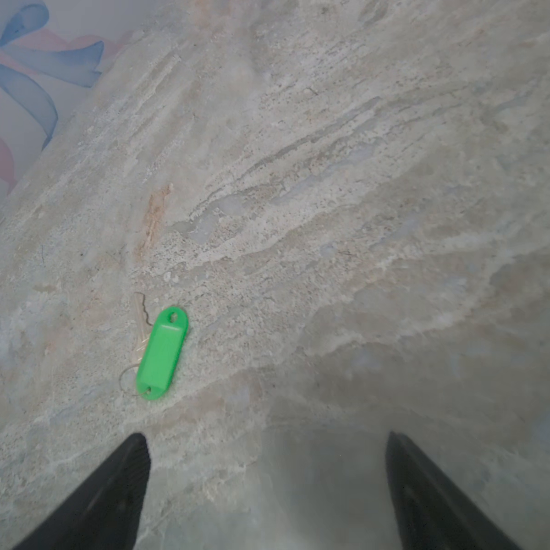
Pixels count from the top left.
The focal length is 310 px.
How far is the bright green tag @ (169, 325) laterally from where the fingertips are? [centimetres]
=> 5.5 cm left
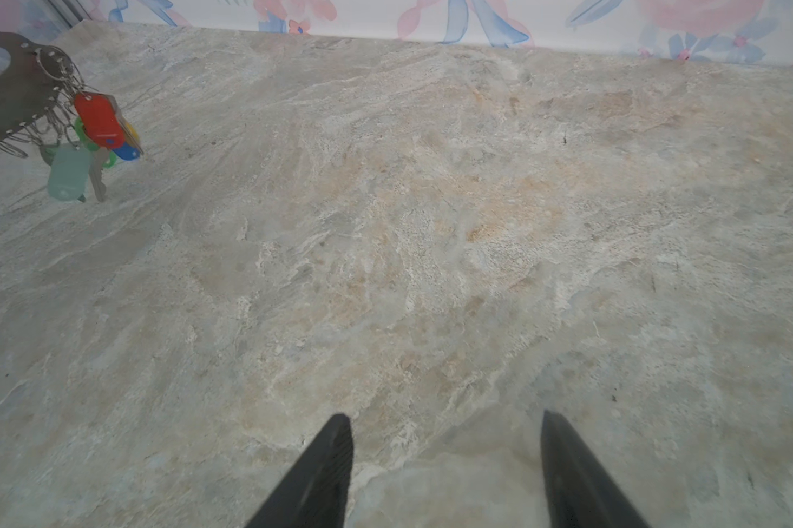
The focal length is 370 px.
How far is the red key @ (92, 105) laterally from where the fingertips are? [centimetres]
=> 27.9 cm left
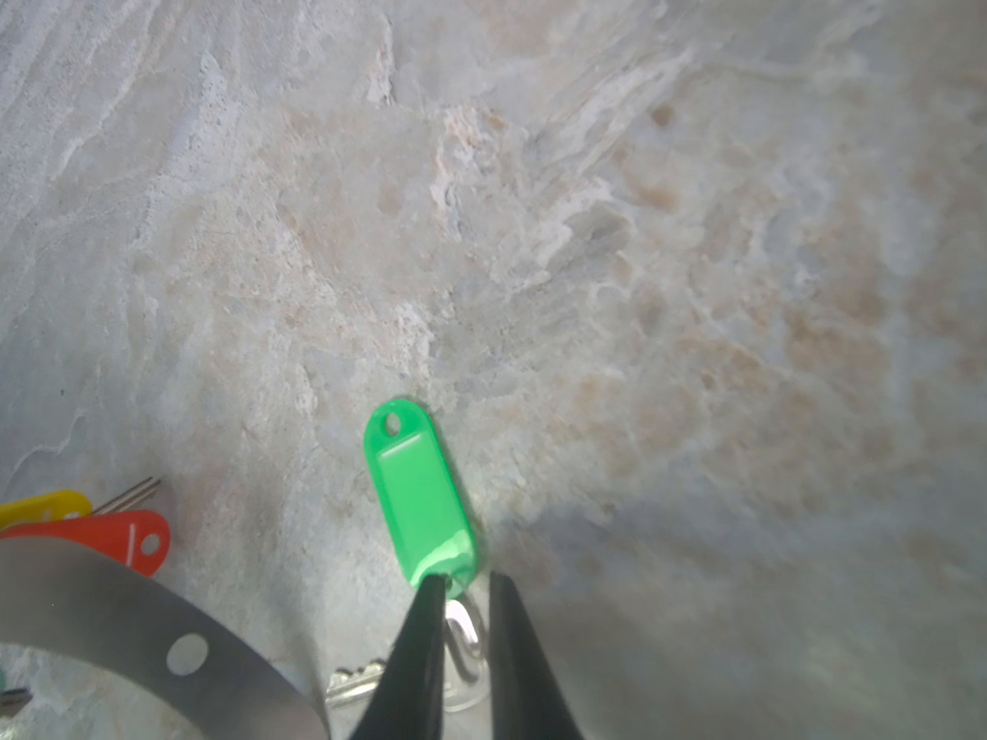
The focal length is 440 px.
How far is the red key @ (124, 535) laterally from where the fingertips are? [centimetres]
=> 10.4 cm left
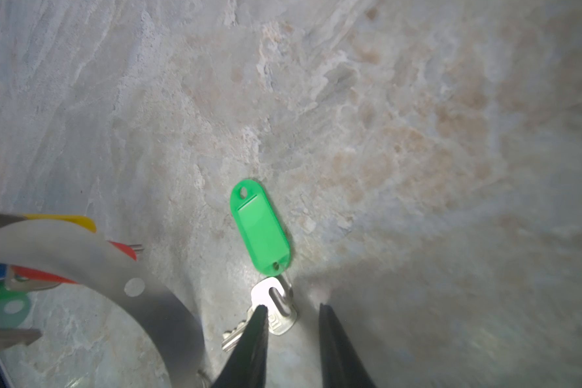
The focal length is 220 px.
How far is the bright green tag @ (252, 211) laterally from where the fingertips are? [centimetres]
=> 2.0 cm left
